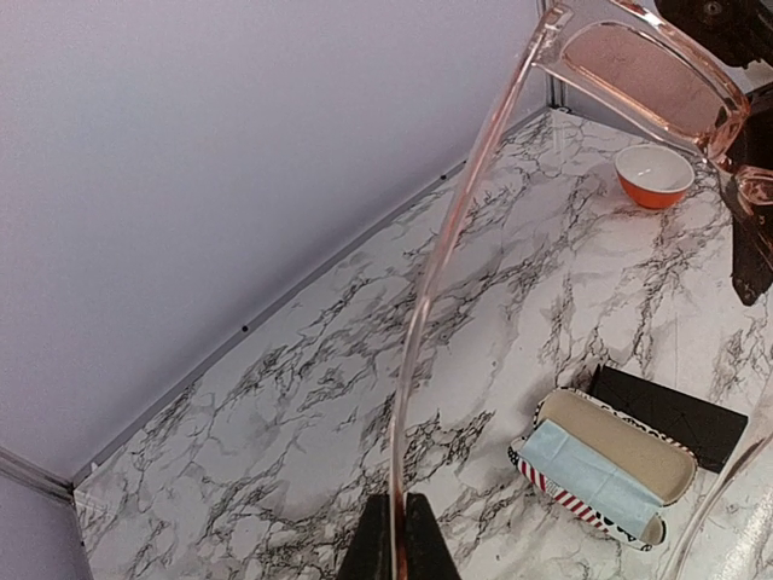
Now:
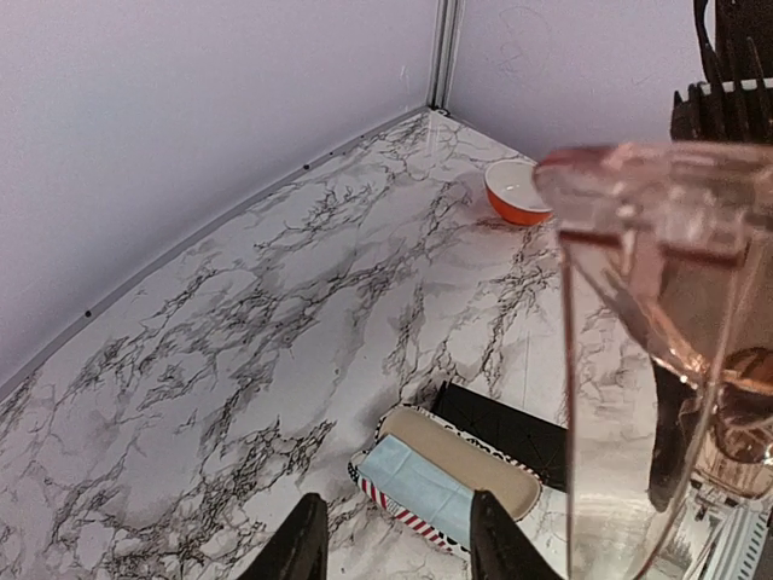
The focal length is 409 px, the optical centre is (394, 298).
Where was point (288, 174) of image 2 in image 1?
[427, 185]
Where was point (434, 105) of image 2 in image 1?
[554, 104]
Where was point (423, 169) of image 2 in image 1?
[555, 166]
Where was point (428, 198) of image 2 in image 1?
[564, 193]
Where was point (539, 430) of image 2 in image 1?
[693, 408]
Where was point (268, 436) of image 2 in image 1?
[429, 429]
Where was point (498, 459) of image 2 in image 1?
[653, 438]
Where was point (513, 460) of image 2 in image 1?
[669, 438]
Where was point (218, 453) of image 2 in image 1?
[378, 447]
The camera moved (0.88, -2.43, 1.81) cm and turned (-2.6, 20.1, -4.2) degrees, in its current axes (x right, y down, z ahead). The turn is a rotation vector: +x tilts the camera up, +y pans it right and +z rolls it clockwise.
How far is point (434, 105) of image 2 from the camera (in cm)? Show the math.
In image 1: (554, 104)
Lens distortion: too large to triangulate
Estimated depth ≈ 80.2 cm
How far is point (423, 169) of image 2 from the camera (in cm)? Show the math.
In image 1: (555, 166)
Lens distortion: too large to triangulate
Estimated depth ≈ 63.2 cm
